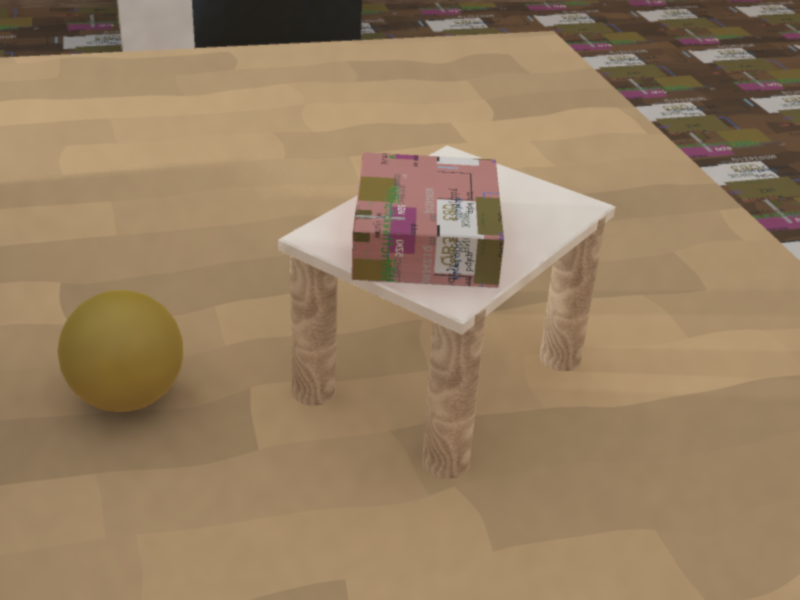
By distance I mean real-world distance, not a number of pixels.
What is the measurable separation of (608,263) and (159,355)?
33.6 centimetres

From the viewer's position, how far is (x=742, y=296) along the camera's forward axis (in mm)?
730

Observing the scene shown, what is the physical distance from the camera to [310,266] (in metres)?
0.56

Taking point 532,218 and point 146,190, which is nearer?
point 532,218

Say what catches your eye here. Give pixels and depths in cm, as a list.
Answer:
- box (428, 221): 52.5 cm

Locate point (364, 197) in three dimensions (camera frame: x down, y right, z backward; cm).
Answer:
(-5.2, -1.8, -54.2)

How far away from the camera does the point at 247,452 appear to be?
577mm

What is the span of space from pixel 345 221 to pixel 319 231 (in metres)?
0.02

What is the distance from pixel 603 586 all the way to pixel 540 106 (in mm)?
568

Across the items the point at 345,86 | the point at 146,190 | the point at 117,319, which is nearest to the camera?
the point at 117,319

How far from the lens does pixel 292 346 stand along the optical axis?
59.9 cm

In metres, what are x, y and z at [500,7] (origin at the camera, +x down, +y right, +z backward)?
(-0.837, 0.288, -3.087)

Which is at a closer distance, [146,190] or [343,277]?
[343,277]

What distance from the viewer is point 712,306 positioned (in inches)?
28.27

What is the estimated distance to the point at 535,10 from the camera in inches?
121.22

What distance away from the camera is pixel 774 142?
2.40 metres

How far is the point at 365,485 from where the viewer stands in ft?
1.84

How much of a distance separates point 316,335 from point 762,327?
0.994 feet
